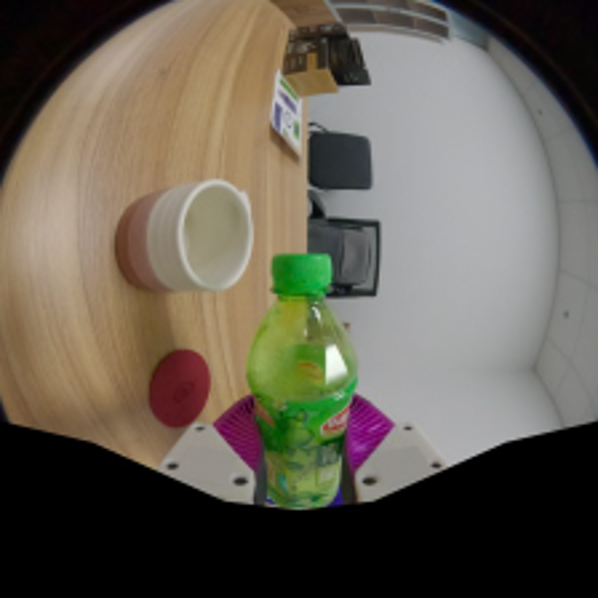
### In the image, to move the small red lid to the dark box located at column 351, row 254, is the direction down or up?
up

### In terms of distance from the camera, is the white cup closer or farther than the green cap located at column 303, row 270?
farther

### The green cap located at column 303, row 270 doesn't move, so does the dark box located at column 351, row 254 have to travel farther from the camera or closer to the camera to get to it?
closer

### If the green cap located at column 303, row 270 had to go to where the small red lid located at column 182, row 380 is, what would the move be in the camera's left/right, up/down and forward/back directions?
0.122 m left, 0.096 m down, 0.112 m forward

